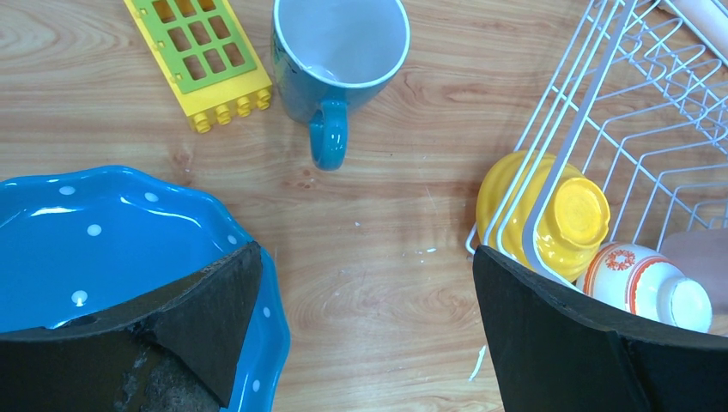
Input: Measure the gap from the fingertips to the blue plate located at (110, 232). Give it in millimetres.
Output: 162 millimetres
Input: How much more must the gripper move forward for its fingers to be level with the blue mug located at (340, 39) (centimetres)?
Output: 19.1 centimetres
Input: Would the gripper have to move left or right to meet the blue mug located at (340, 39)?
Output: left
